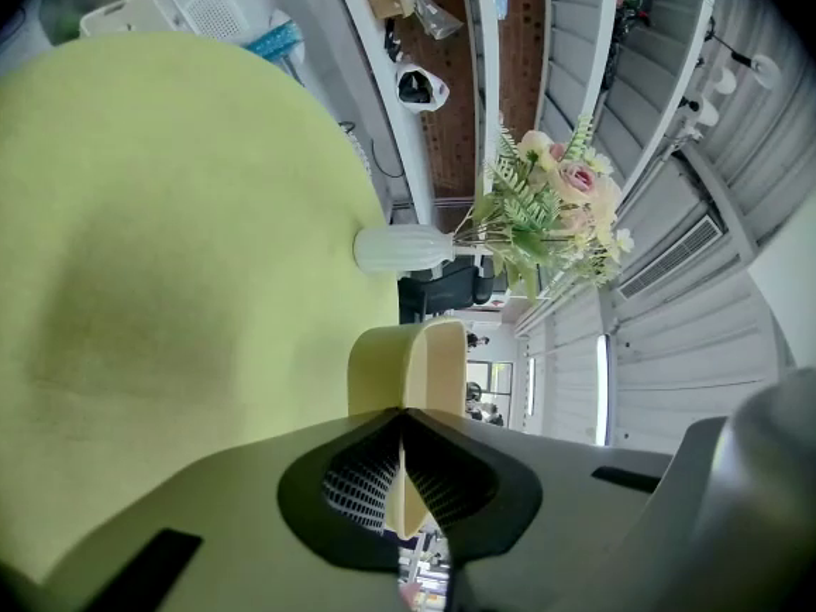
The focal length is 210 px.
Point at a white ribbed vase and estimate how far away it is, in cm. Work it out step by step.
Location: (392, 246)
Opposite edges: (354, 249), (452, 245)
Size in pixels = sqrt((452 - 354)**2 + (249 - 245)**2) = 98 px
Real size ~ 13.1 cm
Depth = focal length * real size / size in pixels = 210 * 13.1 / 98 = 28.1 cm
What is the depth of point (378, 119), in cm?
136.6
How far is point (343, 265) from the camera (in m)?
0.27
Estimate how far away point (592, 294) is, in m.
2.65
